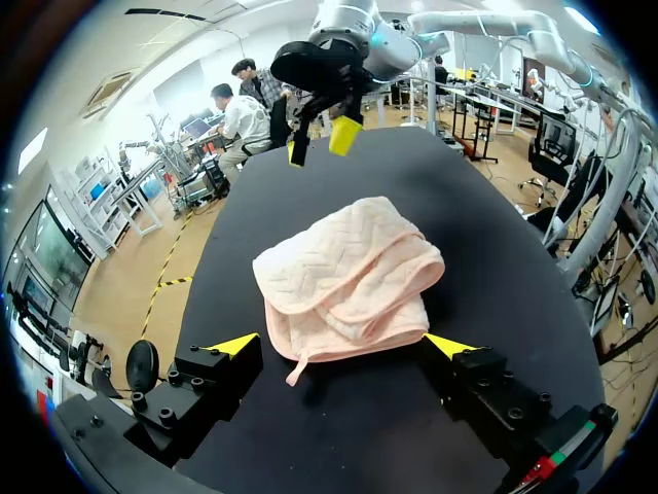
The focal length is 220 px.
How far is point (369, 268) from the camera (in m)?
0.230
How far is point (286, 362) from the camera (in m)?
0.247
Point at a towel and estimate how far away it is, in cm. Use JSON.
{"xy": [341, 285], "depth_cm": 22.8}
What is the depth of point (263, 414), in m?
0.204
